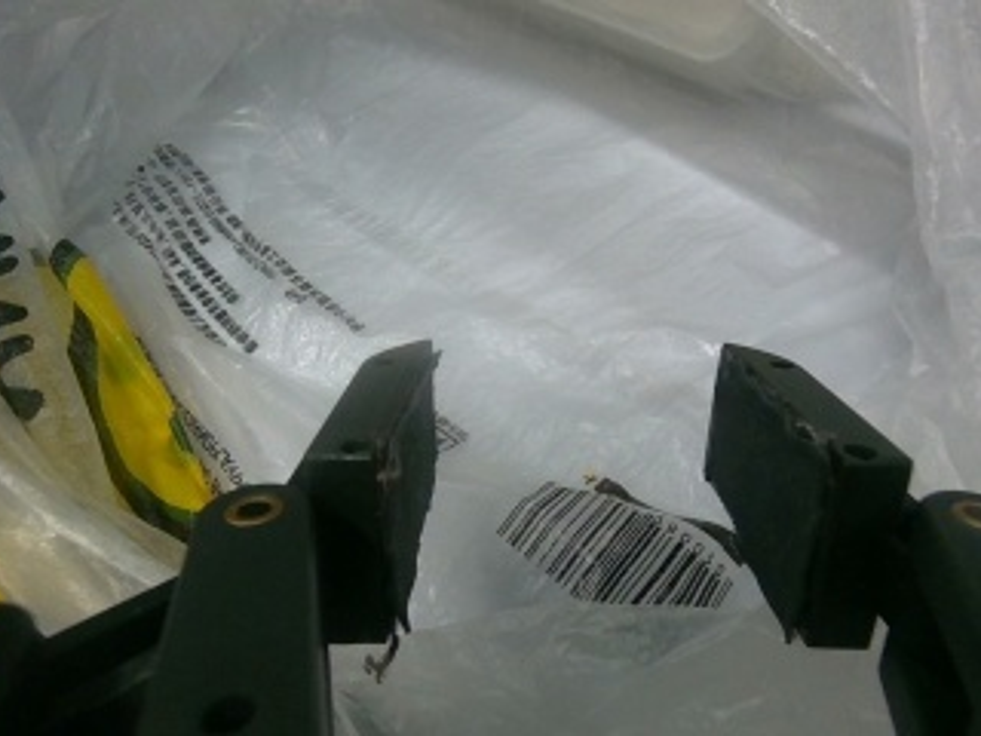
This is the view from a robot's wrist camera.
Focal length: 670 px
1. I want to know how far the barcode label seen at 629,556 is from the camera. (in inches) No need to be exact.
4 inches
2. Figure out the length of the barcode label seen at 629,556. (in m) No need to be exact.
0.04 metres
